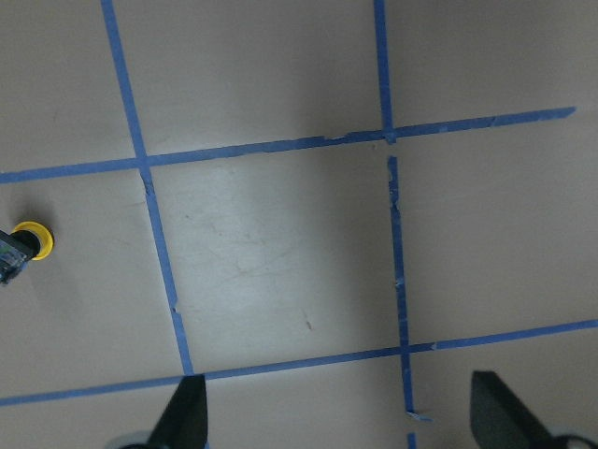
Distance (the point at (99, 325), the point at (463, 335)) (centimetres) ... 39.8
estimated depth of the point at (193, 252) (centimetres) ... 44.5
range to the point at (241, 378) (centimetres) ... 48.6
depth to the point at (463, 335) (centimetres) ... 48.6
the point at (555, 422) z distance from camera (centimetres) ... 52.4
camera depth of the point at (328, 324) (centimetres) ... 47.4
